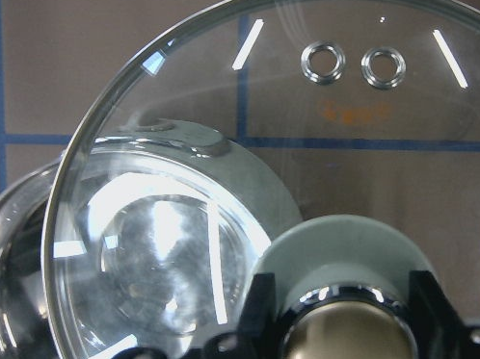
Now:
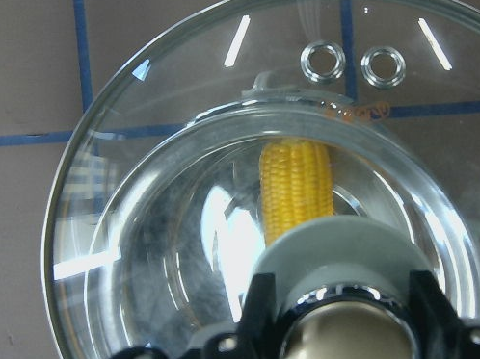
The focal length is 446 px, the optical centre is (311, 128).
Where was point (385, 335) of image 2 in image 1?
moved
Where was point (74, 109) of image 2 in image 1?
out of view
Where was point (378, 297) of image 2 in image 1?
moved
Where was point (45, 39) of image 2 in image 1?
out of view
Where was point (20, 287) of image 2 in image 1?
out of view
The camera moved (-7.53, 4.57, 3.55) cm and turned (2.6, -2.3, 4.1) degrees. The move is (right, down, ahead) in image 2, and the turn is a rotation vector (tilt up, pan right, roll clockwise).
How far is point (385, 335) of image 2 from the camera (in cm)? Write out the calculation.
In image 1: it moved, so can't triangulate
Estimated depth ≈ 12.2 cm
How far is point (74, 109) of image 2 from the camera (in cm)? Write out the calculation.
In image 1: out of view, so can't triangulate
Estimated depth ≈ 41.0 cm
